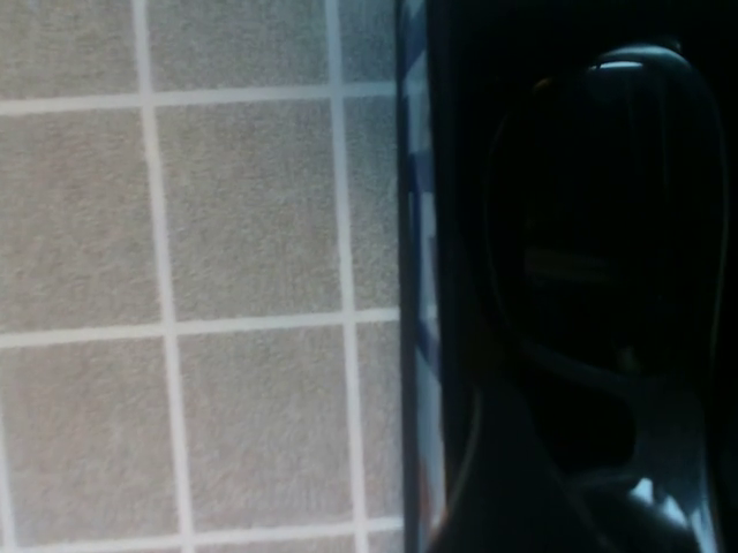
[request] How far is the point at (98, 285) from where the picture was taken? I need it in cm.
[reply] About 15.0 cm from the camera.
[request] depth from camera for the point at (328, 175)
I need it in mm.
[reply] The point at (328, 175) sits about 149 mm away.
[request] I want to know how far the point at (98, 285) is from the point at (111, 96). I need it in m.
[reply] Roughly 0.040 m in a straight line.
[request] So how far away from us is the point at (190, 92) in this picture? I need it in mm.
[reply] Its depth is about 145 mm.
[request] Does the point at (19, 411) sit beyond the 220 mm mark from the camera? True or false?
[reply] false
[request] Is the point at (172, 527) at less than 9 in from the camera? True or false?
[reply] true
